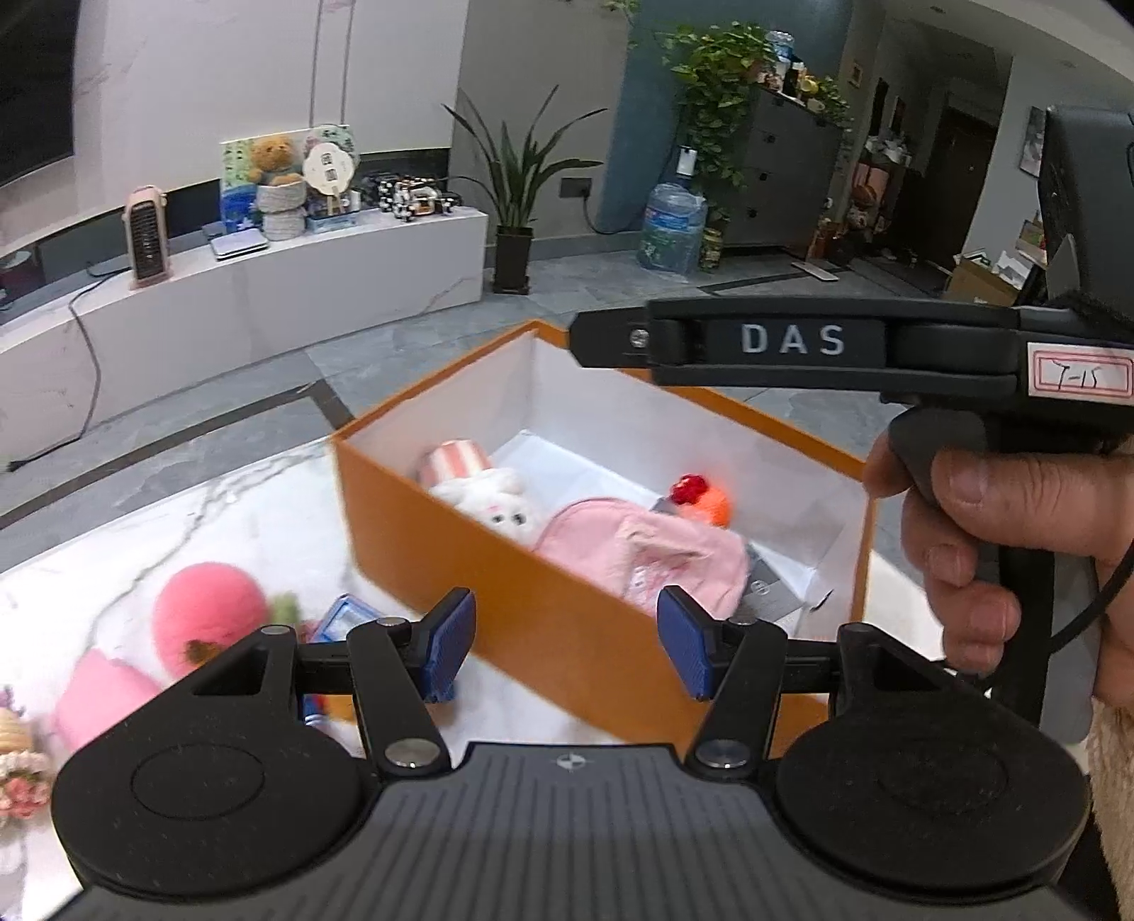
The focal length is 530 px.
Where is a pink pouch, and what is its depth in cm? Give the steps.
Location: (631, 551)
Opposite edges: (542, 531), (743, 587)
Size in pixels = √((743 - 542)² + (587 - 531)²) = 209 px
True size ≈ 12.4 cm
Depth = focal length × true size / size in pixels = 530 × 12.4 / 209 = 31.4 cm
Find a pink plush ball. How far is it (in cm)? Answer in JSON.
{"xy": [210, 606], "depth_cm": 23.4}
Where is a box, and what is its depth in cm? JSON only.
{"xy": [580, 433], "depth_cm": 46.2}
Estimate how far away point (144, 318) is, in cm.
93.6
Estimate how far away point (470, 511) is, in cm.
31.5
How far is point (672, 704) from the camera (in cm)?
23.9
